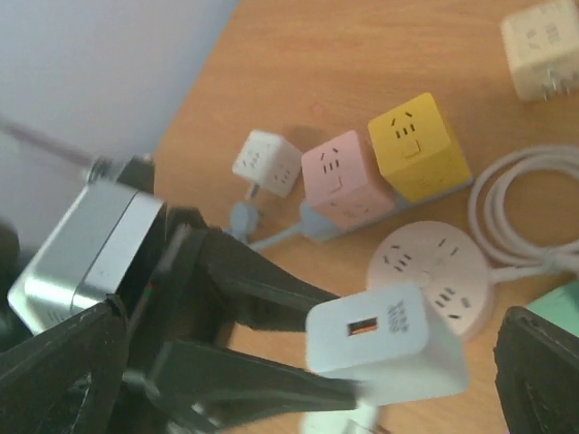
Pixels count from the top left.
Operator: If the yellow cube socket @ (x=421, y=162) were nudged toward the picture's centre line, which way would it travel, left or right?
Robot: left
Operator: To drag a selection box from the center of the yellow cube socket to the center of the plug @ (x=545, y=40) in top-origin pixel coordinates, would the y displacement be positive or negative?
Robot: negative
Operator: To drop the yellow cube socket out of the shot soonest, which way should the camera pan, right or left?
Robot: left
Operator: In a coordinate system for this image where y increases upward, would the yellow cube socket get a lower y value than the plug?
Robot: yes
Operator: From the camera's perspective, if the gripper moves sideways to knock the plug aside, is the gripper side farthest from the plug its left or right?
Robot: left
